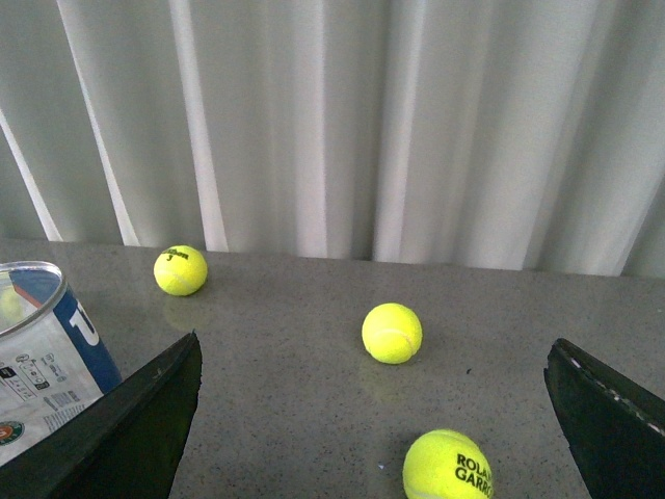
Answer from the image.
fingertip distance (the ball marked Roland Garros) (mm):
246
